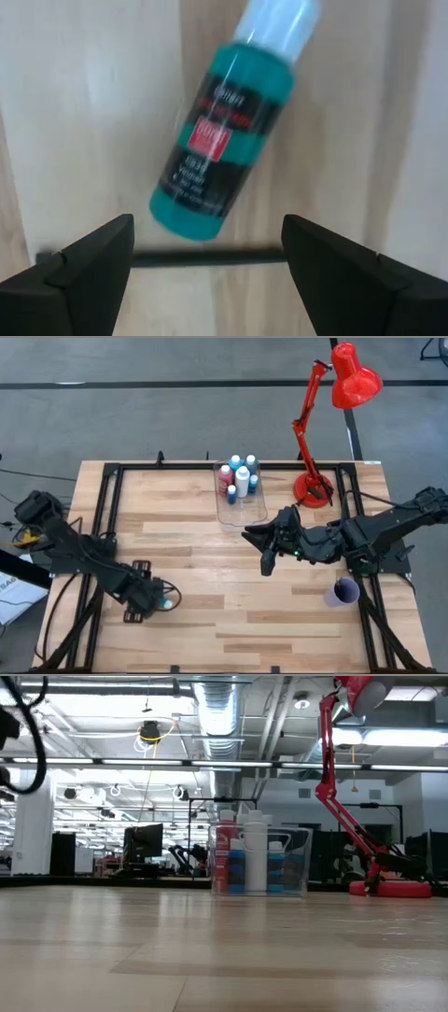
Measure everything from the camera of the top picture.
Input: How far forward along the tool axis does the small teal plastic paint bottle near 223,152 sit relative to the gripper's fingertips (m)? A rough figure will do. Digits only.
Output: 0.01
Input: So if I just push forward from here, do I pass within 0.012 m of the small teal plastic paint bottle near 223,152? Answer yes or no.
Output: no
